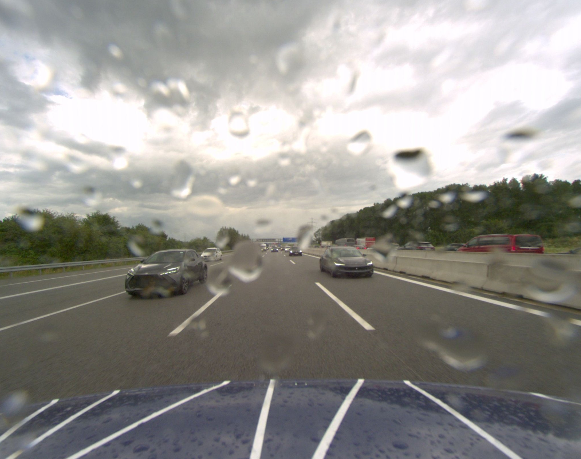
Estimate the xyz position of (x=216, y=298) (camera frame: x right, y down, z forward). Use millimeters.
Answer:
(-2413, 2235, 8154)

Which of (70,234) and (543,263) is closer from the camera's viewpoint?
(543,263)

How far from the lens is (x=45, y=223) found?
31.4 meters

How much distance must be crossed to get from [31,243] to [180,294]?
109ft

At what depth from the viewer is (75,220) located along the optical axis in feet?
107

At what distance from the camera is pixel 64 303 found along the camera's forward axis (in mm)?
7816

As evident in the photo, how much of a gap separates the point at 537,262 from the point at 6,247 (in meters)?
44.0

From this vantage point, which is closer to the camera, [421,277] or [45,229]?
[421,277]

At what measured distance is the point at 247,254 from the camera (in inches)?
1597

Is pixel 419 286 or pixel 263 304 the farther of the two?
pixel 419 286

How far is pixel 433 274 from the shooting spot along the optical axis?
1094cm

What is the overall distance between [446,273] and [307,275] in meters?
6.47

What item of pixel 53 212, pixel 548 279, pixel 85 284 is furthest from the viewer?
pixel 53 212

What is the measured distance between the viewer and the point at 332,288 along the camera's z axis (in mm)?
9793

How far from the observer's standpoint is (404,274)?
13.4 metres

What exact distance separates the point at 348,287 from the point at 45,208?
135ft

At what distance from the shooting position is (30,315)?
20.9 ft

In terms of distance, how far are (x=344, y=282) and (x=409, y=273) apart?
12.1 ft

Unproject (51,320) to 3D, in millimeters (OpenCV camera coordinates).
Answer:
(-5934, 2248, 5925)

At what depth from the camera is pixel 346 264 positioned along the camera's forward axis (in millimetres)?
14567

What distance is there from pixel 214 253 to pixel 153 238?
116 ft

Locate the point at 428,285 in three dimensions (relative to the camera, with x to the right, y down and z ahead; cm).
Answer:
(518, 214, 1010)

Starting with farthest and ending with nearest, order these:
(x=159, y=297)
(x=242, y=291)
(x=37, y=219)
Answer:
(x=37, y=219)
(x=242, y=291)
(x=159, y=297)
